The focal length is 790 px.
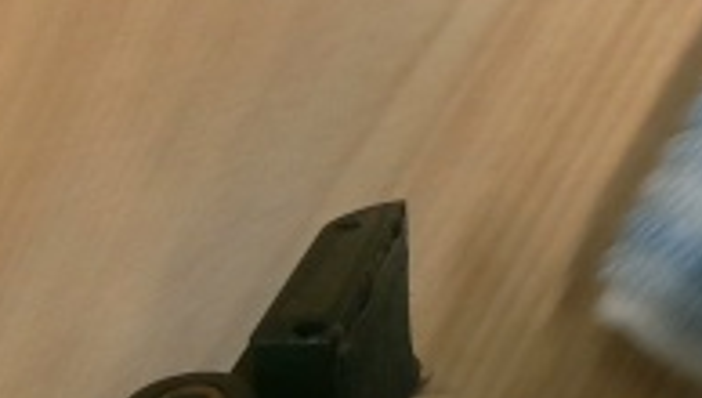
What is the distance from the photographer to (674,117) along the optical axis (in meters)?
0.116

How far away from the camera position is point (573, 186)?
0.390ft

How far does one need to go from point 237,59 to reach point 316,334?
7.0 cm

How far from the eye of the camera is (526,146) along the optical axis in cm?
12.1

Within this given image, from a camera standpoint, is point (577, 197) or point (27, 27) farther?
point (27, 27)

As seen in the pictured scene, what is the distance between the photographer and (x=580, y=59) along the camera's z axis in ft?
0.394

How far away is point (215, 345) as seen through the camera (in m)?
0.132

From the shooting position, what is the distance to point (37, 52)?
144 millimetres

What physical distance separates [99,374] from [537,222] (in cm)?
7.5

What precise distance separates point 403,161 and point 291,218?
0.020 m

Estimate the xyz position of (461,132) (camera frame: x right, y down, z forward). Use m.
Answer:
(0.018, -0.011, 0.124)

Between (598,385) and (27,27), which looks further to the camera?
(27,27)

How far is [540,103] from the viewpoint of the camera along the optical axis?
4.77 inches

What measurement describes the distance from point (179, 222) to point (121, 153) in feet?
0.049

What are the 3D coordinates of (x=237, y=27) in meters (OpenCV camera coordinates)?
(-0.017, -0.028, 0.135)

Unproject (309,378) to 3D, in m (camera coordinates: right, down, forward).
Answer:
(-0.003, 0.016, 0.073)

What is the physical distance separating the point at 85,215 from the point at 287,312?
0.071 meters

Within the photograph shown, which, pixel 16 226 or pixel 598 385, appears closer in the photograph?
pixel 598 385

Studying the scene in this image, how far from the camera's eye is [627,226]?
0.116m

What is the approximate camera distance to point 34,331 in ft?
0.458

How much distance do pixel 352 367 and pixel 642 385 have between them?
2.38 inches
